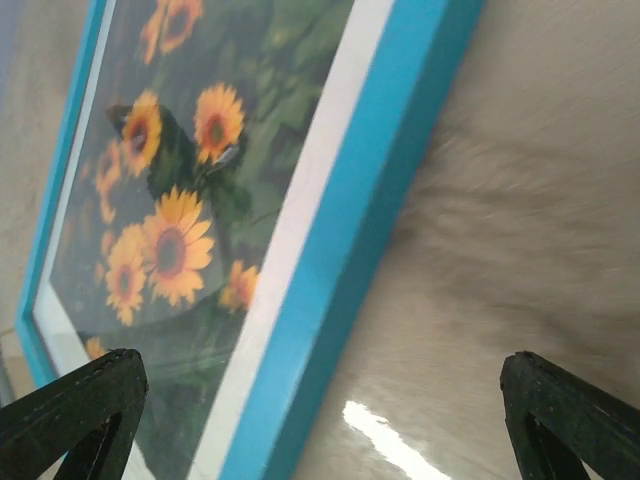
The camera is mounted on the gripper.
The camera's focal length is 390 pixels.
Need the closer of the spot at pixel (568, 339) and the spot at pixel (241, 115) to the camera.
The spot at pixel (568, 339).

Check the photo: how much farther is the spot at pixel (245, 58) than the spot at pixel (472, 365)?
8.4cm behind.

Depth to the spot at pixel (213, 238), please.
Around 20.3cm.

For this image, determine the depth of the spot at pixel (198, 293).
Estimated at 20.7cm.

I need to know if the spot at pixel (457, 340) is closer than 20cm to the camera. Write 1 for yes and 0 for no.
1

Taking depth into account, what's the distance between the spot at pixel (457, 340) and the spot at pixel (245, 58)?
~16.8cm

